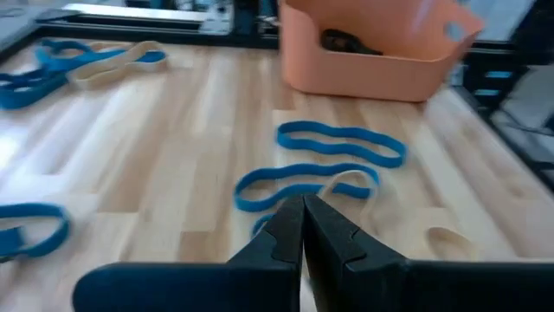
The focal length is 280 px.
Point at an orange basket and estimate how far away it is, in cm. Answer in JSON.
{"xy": [404, 29], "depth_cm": 49.6}
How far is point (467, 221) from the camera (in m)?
0.28
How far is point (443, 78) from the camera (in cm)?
38.8
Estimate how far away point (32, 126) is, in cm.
33.1
